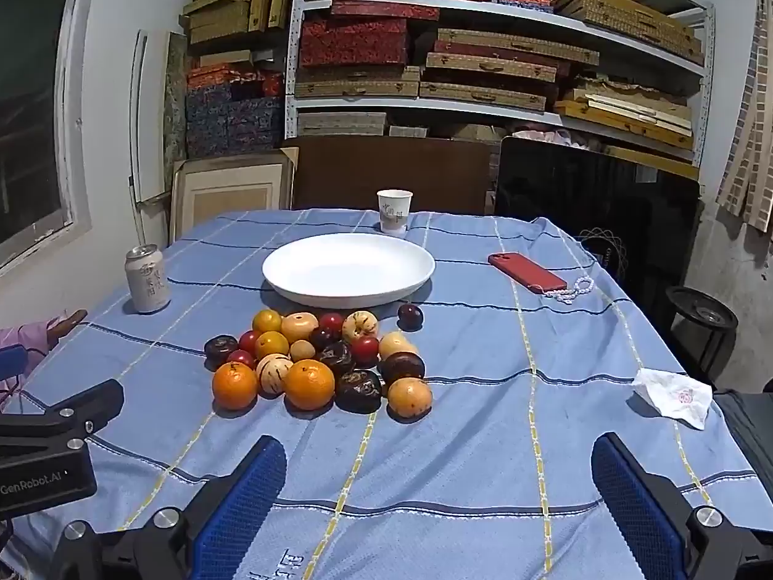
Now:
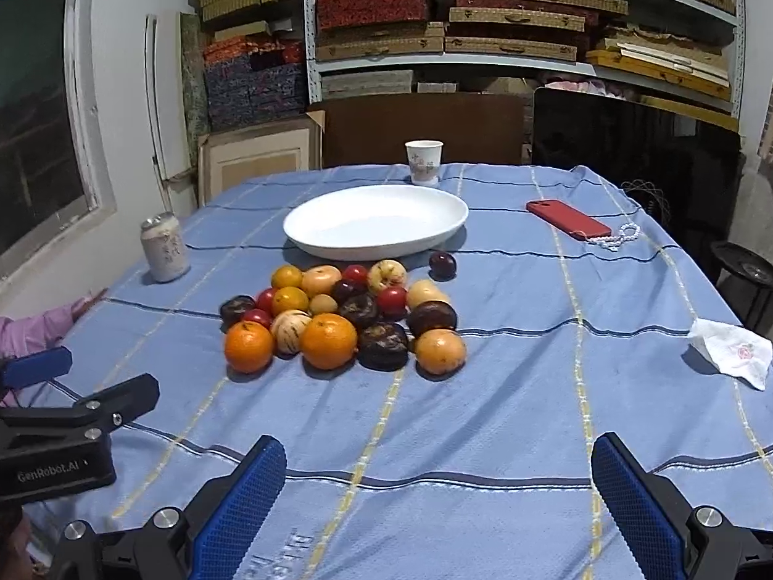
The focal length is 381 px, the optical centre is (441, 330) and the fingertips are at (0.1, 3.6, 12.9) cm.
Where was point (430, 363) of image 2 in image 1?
[401, 408]
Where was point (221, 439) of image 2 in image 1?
[213, 469]
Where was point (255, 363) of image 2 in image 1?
[242, 401]
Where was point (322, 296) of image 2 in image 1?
[301, 341]
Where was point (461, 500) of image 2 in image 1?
[432, 525]
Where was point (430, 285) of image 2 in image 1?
[400, 337]
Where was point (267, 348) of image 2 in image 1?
[252, 387]
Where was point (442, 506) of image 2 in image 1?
[416, 530]
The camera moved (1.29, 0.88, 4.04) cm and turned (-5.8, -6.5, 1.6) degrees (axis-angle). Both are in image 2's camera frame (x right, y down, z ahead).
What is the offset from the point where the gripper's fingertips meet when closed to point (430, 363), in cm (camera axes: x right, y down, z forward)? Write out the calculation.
Same point in image 1: (401, 408)
Lens distortion: small
Without the rotation = (401, 408) rotated by (5.8, 6.5, -1.6) degrees = (446, 369)
Parallax in x = 446 - 430 = 16 px
Pixels from centre = 446 - 441 = 5 px
Depth = (focal length × move right - pixels from centre × move ahead) / parallax = (381 × 1.29 - 5 × 4.04) / 16 = (491.49 - 20.2) / 16 = 471.29 / 16 = 29.5 cm
Right of the camera = (x - centre x) × depth / focal length = (430 - 441) × 29.5 / 381 = -0.9 cm
Down from the camera = (y - centre y) × depth / focal length = (363 - 330) × 29.5 / 381 = 2.6 cm
Offset = (right, down, depth) - fingertips = (-0.9, 2.6, 29.5) - (0.1, 3.6, 12.9) = (-1.0, -1.0, 16.6) cm
Would the fingertips close on that exact spot? no
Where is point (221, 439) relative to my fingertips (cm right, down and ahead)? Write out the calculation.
Same point in image 1: (213, 469)
Lens distortion: too large to triangulate
Depth ≈ 24.0 cm
Right of the camera ≈ -16.3 cm
Down from the camera ≈ 8.0 cm
Offset = (right, down, depth) - fingertips = (-16.3, 8.0, 24.0) - (0.1, 3.6, 12.9) = (-16.4, 4.4, 11.1) cm
Would the fingertips close on that exact spot? no
